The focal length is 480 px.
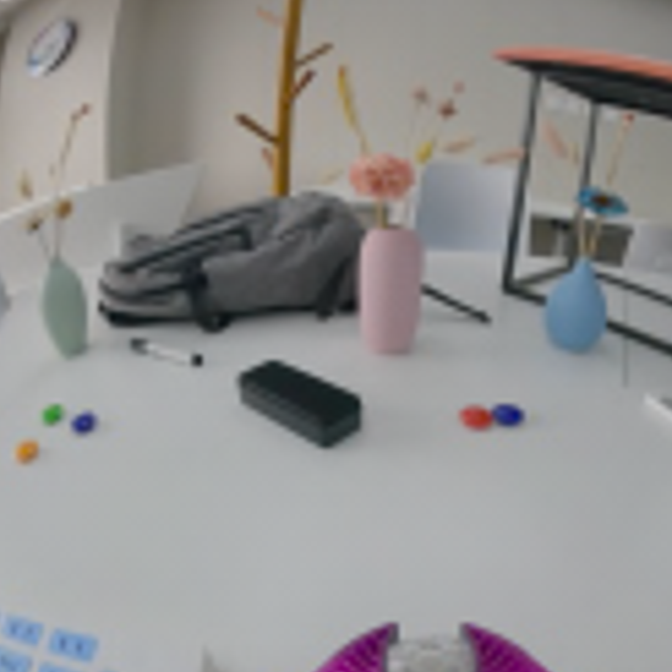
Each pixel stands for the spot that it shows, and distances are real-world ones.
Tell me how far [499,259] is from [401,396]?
74.1 centimetres

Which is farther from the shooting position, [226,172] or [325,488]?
[226,172]

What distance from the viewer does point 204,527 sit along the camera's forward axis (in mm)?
330

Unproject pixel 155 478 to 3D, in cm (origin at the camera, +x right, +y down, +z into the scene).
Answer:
(-16.3, 11.4, 38.8)

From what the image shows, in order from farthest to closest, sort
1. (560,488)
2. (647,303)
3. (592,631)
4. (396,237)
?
1. (647,303)
2. (396,237)
3. (560,488)
4. (592,631)

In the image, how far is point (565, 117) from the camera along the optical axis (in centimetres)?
235.5

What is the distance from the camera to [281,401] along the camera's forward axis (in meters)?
0.440

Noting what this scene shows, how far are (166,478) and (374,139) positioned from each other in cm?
256.0

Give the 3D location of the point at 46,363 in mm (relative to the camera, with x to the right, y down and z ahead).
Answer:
(-466, 12, 655)

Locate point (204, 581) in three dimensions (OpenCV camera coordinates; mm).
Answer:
(-95, 156, 281)

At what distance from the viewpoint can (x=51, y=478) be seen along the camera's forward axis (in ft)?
1.285

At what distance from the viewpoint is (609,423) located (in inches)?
17.29

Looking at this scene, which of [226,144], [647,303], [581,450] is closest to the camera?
[581,450]

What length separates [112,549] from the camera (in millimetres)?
309

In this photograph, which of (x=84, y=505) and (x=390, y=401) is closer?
(x=84, y=505)

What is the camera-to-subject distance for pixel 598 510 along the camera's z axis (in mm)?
319

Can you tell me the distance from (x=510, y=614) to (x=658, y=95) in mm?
763

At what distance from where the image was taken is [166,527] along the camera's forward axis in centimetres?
33.0

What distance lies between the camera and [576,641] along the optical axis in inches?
8.42

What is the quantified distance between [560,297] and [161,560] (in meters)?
0.565

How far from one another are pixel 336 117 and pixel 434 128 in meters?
0.553

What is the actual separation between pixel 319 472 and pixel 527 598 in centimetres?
19.6

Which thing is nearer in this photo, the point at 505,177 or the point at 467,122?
the point at 505,177
